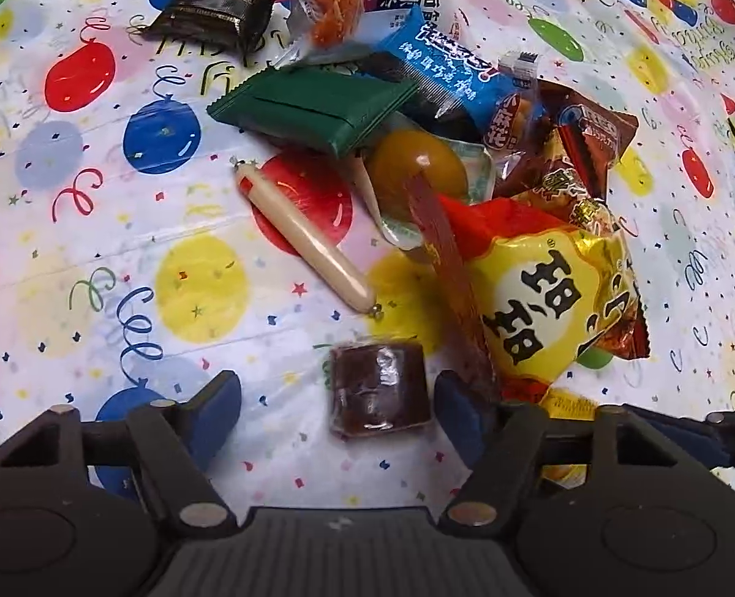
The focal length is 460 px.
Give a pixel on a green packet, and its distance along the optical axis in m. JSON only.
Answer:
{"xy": [307, 106], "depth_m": 0.177}

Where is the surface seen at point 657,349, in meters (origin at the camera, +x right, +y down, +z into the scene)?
(0.158, 0.030, 0.213)

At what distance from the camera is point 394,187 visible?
0.606 ft

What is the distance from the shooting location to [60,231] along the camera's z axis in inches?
6.44

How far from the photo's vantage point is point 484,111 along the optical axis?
0.629ft

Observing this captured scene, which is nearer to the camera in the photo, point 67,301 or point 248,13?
point 67,301

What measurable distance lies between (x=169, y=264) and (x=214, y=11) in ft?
0.456

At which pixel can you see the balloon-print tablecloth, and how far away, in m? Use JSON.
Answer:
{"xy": [37, 242], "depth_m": 0.159}

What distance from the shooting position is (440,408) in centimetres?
14.7

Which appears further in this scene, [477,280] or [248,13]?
[248,13]

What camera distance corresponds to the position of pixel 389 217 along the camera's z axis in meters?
0.196

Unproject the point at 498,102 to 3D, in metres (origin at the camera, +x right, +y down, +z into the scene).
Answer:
(0.060, -0.088, 0.189)

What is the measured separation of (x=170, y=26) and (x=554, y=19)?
0.295 m

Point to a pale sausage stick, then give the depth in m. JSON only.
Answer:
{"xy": [304, 236], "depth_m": 0.181}

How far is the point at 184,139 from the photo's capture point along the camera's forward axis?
191mm

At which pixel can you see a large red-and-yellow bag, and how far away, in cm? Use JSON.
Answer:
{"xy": [546, 304], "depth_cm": 13.7}

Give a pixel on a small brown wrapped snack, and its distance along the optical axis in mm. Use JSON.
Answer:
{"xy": [380, 392], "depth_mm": 158}

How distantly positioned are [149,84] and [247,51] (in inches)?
2.15

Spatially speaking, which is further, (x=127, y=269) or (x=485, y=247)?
(x=127, y=269)

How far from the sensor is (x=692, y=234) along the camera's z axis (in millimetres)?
255

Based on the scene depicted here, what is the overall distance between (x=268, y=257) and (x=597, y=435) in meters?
0.140

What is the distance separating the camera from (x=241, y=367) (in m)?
0.165
